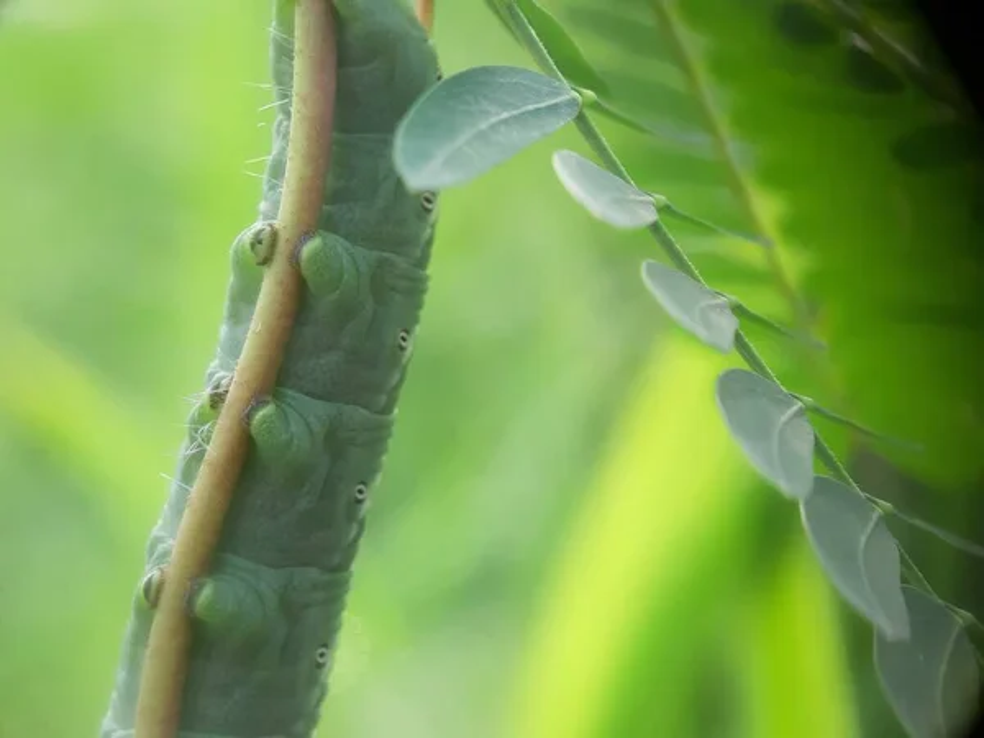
(1) From where this photo was taken, how far away is the green leaflet @ (478, 123)?
Options: 8.2 cm | 13.4 cm
Solution: 13.4 cm
(2) How wide is the green leaflet @ (478, 123), so I know how far to open the claw (centimetres)?
Solution: 0.8 cm.
(3) Compute the real length of the green leaflet @ (478, 123). Measure in centimetres.
Solution: 1.6 cm.
